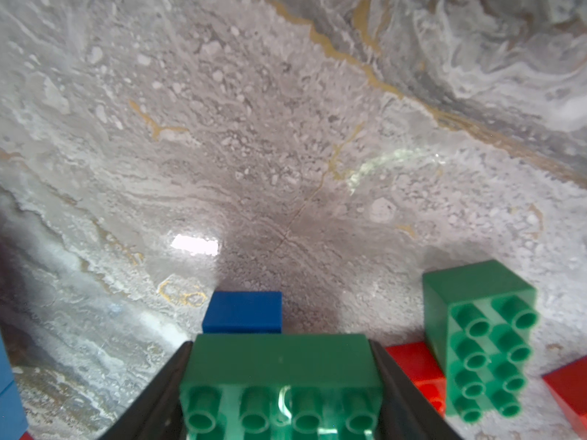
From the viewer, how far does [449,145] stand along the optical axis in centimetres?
9.4

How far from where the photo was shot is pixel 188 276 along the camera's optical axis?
10.9 cm

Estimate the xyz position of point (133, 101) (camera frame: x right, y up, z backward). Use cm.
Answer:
(-5.6, 3.8, -8.1)

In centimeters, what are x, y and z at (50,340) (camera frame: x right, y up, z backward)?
(-12.4, -5.7, -11.9)

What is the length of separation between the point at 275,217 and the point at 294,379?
0.053 metres

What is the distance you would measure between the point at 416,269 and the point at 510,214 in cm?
4.1

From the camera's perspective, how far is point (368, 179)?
97 millimetres

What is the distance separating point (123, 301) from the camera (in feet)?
0.369

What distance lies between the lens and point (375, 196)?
0.100m

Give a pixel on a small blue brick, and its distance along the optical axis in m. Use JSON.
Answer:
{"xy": [241, 312], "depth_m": 0.102}

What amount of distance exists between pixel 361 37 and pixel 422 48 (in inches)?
0.78

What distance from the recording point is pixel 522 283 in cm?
10.0

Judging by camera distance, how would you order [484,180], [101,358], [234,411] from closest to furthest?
[234,411]
[484,180]
[101,358]

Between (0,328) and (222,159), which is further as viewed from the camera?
(0,328)

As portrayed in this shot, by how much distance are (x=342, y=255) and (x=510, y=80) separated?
80mm

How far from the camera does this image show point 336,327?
0.124 meters

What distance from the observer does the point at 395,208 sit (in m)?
0.102

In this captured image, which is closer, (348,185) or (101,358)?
(348,185)

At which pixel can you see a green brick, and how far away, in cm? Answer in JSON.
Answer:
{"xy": [280, 376], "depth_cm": 7.8}
